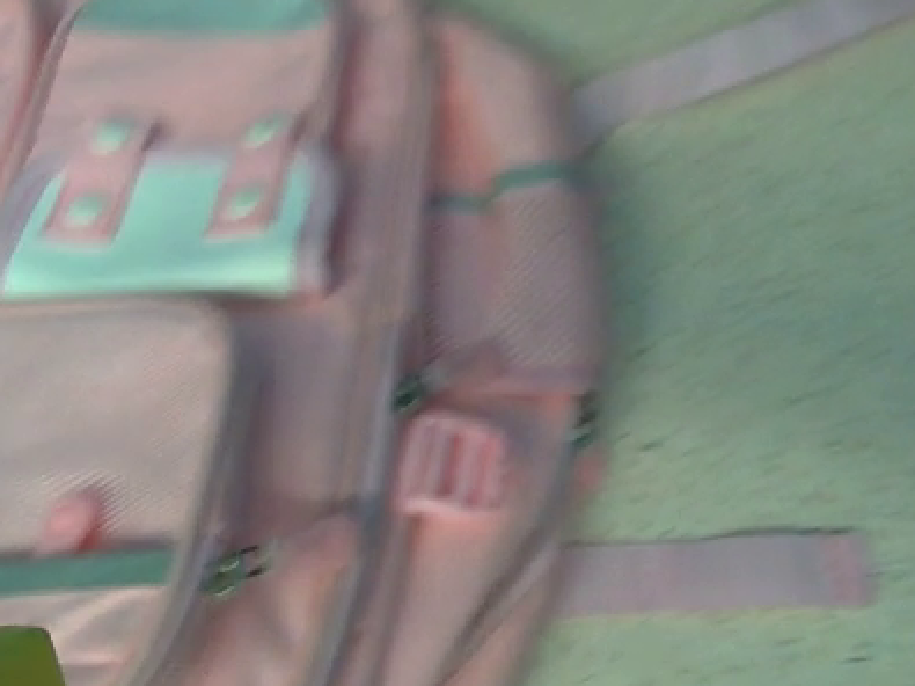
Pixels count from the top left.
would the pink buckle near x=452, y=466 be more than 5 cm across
No.

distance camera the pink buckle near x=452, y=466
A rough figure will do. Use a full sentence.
From the viewpoint of this photo, the pink buckle near x=452, y=466 is 28 cm away.

